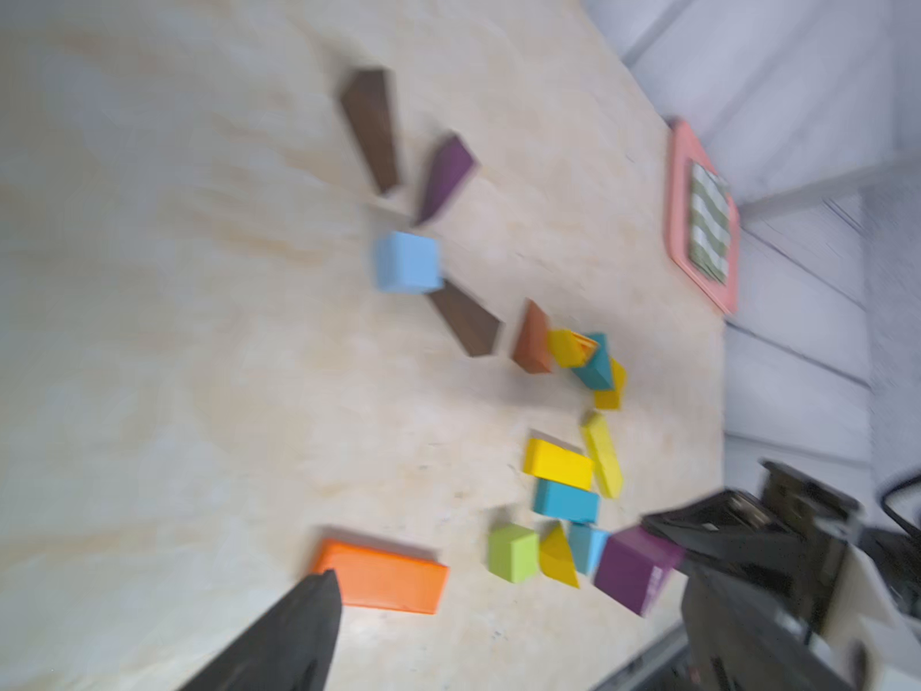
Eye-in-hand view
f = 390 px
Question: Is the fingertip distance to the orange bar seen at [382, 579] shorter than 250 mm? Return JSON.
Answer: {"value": true}

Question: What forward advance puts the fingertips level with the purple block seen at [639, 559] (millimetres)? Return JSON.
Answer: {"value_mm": 65}

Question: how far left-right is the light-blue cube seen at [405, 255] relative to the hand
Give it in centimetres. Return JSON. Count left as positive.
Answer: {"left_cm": 5.9}

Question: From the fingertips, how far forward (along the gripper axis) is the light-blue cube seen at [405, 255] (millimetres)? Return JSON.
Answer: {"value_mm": 177}

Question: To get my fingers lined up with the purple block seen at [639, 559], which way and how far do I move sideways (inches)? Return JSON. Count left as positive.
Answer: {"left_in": -2.6}

